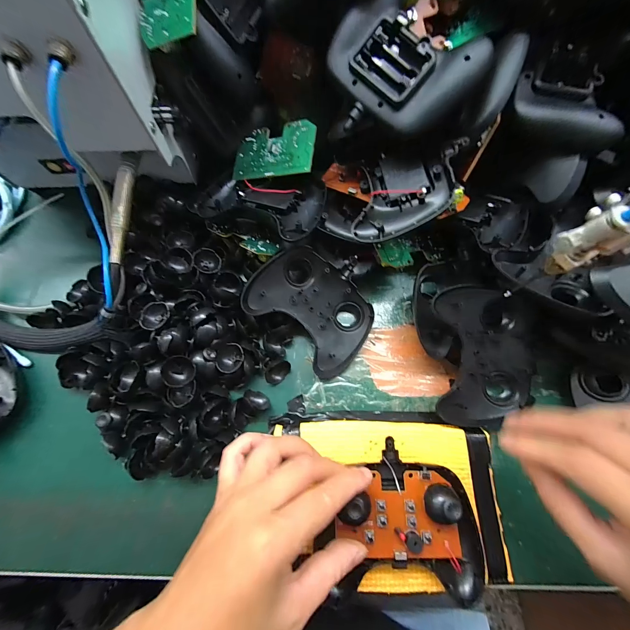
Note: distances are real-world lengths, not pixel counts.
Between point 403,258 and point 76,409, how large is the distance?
1.157 ft

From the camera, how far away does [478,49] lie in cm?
20.7

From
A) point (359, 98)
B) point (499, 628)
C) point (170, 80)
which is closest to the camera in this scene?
point (359, 98)

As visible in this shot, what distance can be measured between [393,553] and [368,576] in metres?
0.04

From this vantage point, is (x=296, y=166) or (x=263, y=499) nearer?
(x=263, y=499)

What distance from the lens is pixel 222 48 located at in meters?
0.25

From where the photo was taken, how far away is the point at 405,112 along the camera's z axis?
226 millimetres

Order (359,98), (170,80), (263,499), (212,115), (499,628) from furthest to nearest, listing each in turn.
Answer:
(499,628) > (212,115) > (170,80) > (359,98) > (263,499)

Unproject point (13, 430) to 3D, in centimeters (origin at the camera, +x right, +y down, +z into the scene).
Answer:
(-28.2, 10.8, 26.2)

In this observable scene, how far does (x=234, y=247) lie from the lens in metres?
0.30

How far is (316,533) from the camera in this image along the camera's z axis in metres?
0.15

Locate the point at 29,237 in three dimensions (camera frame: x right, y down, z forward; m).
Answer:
(-0.343, -0.093, 0.338)

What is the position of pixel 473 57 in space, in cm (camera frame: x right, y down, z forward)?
(11.8, -19.1, 20.9)

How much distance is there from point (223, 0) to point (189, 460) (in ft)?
1.27

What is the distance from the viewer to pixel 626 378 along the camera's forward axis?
250 millimetres

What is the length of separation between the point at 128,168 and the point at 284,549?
13.06 inches

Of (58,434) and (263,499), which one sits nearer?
(263,499)

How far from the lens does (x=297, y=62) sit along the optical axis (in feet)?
0.93

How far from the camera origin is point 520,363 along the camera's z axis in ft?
0.86

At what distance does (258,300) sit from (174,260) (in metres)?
0.09

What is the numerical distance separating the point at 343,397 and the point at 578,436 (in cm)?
16.8

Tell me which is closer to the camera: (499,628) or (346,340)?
(346,340)

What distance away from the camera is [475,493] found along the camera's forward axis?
237mm
